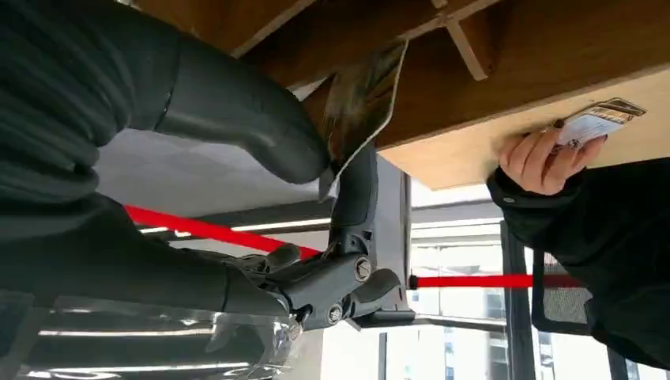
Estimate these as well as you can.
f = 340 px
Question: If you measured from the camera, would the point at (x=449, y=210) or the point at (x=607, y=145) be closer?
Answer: Weighing the point at (x=449, y=210) against the point at (x=607, y=145) for camera distance, the nearer is the point at (x=607, y=145).

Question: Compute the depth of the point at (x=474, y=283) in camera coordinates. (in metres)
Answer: The camera sees the point at (x=474, y=283) at a depth of 1.41m.

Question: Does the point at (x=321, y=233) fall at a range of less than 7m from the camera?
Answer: yes

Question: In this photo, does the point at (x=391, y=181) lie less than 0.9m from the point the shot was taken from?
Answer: no

